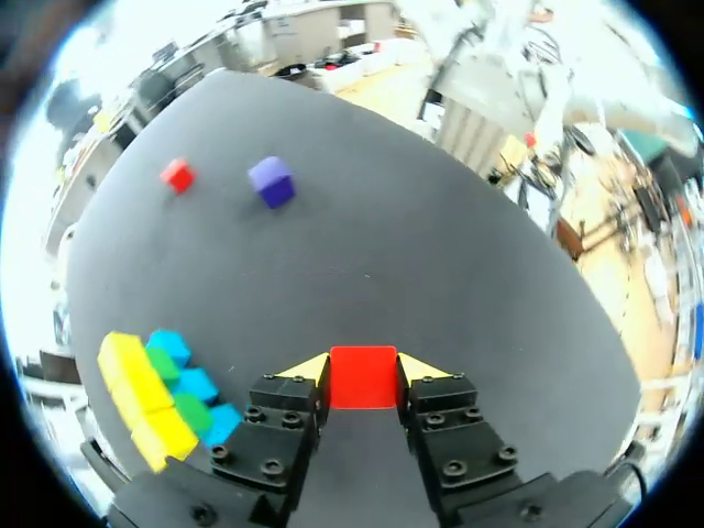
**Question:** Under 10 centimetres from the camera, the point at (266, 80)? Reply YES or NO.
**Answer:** NO

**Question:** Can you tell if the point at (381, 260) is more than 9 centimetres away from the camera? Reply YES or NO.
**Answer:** YES

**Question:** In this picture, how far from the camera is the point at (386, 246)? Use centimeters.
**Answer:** 18.5 centimetres

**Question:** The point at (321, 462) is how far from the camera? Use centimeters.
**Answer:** 13.5 centimetres

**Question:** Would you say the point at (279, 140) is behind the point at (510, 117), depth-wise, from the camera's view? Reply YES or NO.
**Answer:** NO

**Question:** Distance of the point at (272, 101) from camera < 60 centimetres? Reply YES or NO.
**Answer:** YES

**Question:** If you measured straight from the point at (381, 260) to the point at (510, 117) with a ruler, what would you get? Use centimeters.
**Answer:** 39.3 centimetres

